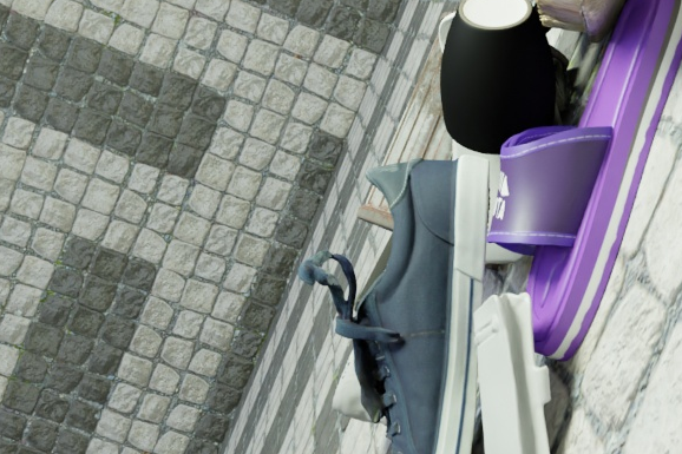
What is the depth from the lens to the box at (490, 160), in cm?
86.4
